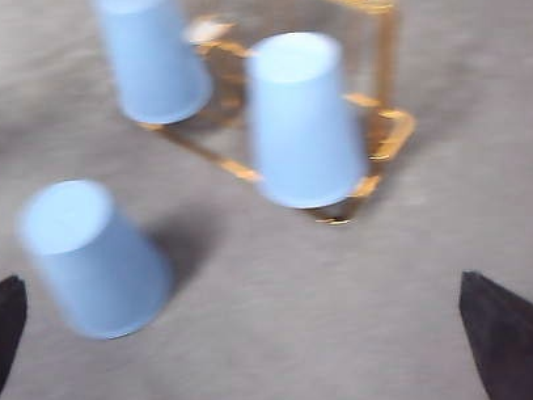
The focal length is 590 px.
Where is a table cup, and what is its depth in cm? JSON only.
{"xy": [96, 259], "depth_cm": 37.9}
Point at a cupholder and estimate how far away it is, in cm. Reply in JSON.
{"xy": [376, 3], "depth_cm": 37.5}
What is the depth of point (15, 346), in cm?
11.8
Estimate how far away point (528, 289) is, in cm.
41.9
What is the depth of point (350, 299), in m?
0.433
